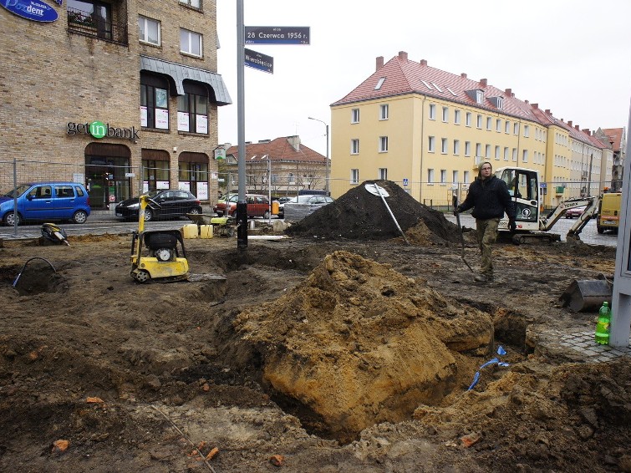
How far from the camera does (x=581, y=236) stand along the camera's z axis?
69.1 ft

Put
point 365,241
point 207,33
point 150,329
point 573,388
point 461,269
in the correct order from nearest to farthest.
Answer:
point 573,388, point 150,329, point 461,269, point 365,241, point 207,33

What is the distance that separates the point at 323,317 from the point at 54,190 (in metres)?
16.7

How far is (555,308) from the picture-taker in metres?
6.24

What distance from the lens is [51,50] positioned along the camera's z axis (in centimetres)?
2253

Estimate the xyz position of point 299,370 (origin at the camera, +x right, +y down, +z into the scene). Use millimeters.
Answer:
(-145, 1241, 4311)

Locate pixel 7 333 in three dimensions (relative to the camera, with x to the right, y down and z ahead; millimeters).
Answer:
(-3253, 1019, 5015)

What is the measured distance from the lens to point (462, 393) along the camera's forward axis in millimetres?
4331

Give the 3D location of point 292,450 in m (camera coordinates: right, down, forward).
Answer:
(-0.16, 1.43, 3.13)

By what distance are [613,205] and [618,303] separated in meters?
20.3

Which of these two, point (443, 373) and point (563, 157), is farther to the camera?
point (563, 157)

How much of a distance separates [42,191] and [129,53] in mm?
10952

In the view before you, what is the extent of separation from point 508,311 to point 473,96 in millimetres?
44888

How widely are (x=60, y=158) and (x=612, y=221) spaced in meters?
26.6

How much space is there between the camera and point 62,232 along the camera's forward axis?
13585 millimetres

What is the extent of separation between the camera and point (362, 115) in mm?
44072

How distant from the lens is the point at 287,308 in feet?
17.0

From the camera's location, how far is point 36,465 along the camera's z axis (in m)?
2.96

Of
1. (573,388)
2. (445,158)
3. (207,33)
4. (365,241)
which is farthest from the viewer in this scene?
(445,158)

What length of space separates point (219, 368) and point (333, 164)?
4448 centimetres

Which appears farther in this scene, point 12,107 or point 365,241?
point 12,107

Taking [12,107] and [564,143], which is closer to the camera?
[12,107]

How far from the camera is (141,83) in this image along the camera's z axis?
26541mm
